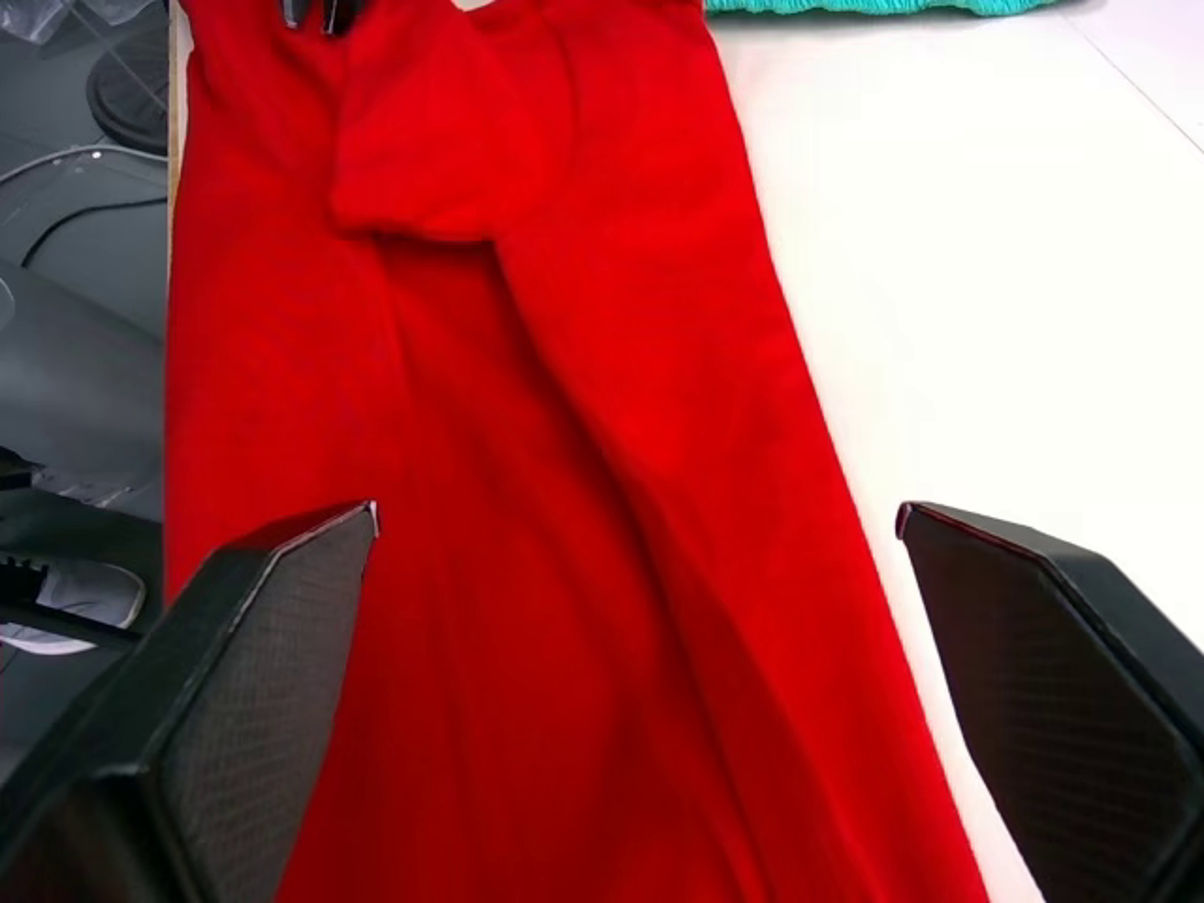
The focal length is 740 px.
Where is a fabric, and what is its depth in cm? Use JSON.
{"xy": [478, 296], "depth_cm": 21.3}
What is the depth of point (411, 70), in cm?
23.5
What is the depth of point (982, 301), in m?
0.245
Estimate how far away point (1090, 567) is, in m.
0.071
